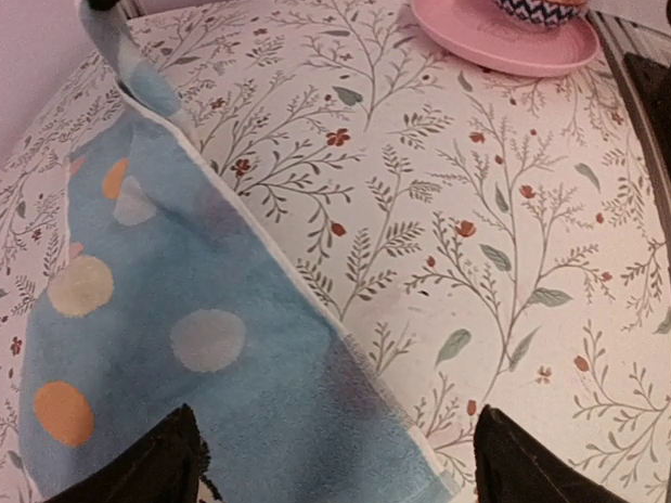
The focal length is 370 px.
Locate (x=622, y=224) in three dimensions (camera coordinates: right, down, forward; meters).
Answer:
(0.200, -0.017, 0.204)

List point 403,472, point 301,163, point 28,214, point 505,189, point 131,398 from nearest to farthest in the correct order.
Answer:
point 403,472, point 131,398, point 505,189, point 301,163, point 28,214

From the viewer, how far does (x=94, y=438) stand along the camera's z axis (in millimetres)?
180

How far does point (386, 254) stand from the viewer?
218 millimetres

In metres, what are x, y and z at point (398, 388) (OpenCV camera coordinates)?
(0.033, 0.071, 0.182)

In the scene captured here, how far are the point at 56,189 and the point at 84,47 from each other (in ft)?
1.06

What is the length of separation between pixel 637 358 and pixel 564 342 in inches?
2.17

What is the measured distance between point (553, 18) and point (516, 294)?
0.28 meters

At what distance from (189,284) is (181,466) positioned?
155mm

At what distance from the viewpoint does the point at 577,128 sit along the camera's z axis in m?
0.25

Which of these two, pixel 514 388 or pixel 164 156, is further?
pixel 164 156

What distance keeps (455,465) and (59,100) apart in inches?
23.02

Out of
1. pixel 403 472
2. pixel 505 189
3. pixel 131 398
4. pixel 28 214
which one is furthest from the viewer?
pixel 28 214

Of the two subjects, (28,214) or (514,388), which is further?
(28,214)

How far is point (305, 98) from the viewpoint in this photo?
29.2 centimetres

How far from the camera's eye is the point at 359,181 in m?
0.24

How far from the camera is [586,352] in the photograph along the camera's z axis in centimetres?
17.3

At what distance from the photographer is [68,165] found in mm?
305

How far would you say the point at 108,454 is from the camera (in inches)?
6.89

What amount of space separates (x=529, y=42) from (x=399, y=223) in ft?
0.84

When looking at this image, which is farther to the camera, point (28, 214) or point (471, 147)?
point (28, 214)

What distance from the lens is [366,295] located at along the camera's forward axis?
208 millimetres

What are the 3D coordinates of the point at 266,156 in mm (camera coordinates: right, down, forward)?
(-52, -71, 266)
